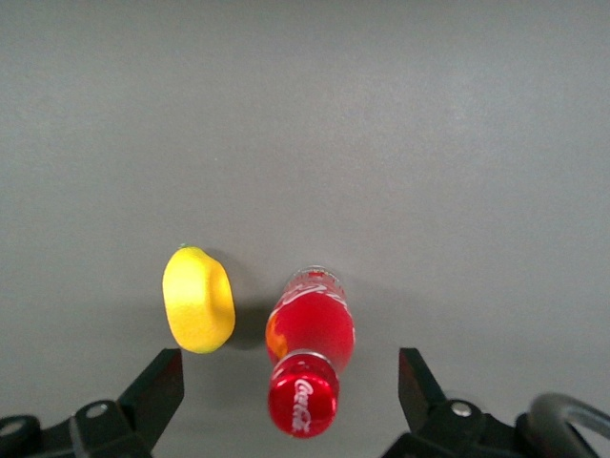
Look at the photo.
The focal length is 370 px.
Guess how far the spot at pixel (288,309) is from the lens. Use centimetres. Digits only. 19.5
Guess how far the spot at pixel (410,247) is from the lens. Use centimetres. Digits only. 30.8
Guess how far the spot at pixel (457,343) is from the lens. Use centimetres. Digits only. 31.0
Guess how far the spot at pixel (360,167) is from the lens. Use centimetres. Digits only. 30.6
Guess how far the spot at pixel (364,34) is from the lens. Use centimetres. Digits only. 30.1
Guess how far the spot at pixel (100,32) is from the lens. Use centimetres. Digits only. 30.4
